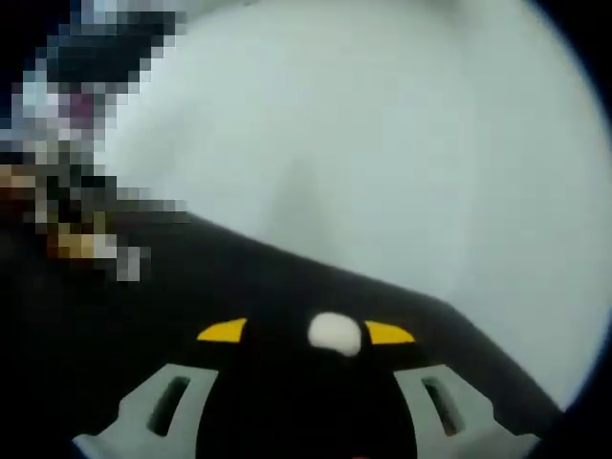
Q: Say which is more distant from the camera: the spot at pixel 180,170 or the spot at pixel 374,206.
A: spot at pixel 180,170
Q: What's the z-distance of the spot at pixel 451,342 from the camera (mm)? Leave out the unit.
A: 213
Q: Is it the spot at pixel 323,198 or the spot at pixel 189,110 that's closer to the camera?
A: spot at pixel 323,198
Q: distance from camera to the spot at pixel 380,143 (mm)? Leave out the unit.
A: 529
